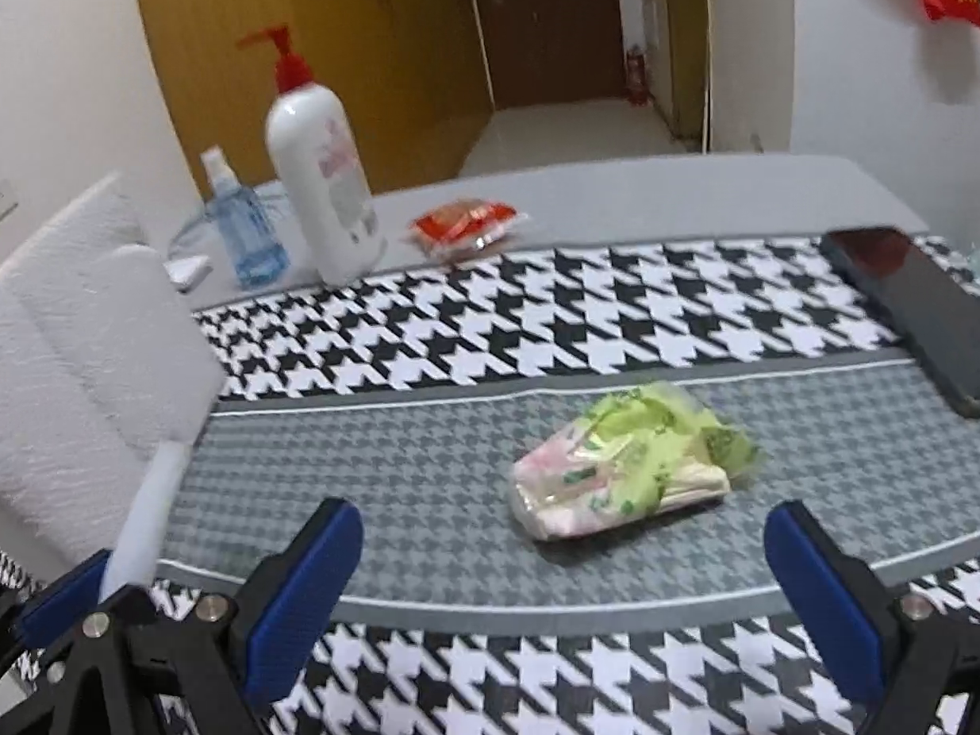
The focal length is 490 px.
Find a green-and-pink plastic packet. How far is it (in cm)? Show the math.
Position in the image: (625, 462)
Edges: (513, 489), (736, 426)
Apparent size = √((736 - 513)² + (489 - 426)²) = 232 px
True size ≈ 8.4 cm
Depth = focal length · true size / apparent size = 490 · 8.4 / 232 = 17.7 cm
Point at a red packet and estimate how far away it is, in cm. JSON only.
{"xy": [465, 220], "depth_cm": 32.6}
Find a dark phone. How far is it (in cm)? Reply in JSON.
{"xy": [925, 316], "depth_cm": 21.9}
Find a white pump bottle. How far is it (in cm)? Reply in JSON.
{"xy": [318, 196], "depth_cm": 28.3}
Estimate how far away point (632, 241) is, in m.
0.322
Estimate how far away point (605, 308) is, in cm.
27.2
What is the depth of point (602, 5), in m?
2.843
